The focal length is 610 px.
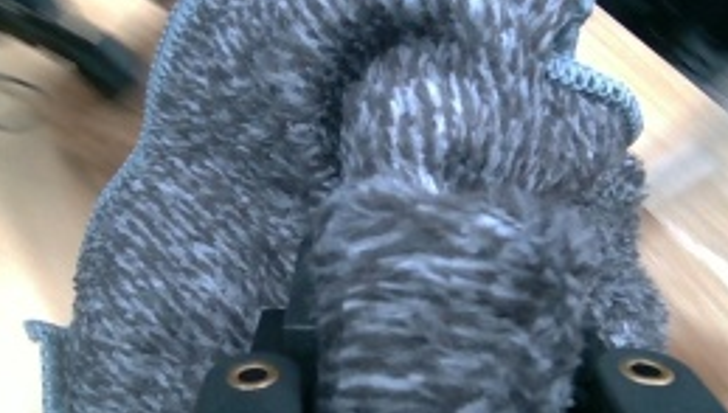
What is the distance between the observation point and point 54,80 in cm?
35.4

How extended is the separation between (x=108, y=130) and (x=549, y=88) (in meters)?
0.298

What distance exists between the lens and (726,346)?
349mm

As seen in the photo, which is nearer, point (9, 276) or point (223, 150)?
point (223, 150)

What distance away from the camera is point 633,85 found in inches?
20.25

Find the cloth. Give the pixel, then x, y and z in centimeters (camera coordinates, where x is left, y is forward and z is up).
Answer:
(397,175), at (-0.5, 8.4, 0.4)

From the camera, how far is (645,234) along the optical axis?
15.54 inches

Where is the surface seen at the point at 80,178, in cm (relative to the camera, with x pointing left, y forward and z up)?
(14.6, 31.4, 1.4)

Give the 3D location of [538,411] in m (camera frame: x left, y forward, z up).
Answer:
(-0.020, 0.068, -0.023)

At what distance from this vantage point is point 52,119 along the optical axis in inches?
13.17

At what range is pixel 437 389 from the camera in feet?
0.219

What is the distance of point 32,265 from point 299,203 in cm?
20.8

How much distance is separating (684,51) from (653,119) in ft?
5.691

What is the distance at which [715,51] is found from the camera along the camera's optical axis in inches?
79.32

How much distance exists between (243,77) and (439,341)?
75 mm

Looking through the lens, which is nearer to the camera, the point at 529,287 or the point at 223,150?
the point at 529,287

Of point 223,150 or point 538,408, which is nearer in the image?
point 538,408

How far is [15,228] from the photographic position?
11.24 inches
